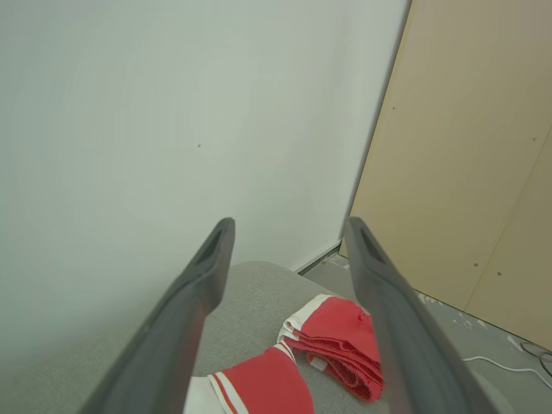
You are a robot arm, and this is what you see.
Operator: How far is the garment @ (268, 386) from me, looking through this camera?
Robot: about 27.6 cm
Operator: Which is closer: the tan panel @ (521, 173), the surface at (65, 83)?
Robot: the surface at (65, 83)
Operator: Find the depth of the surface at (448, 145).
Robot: about 100.7 cm
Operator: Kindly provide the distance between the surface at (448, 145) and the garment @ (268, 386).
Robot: about 106.6 cm
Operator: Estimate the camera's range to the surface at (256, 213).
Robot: about 73.2 cm
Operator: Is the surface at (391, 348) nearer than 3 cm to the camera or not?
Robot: nope
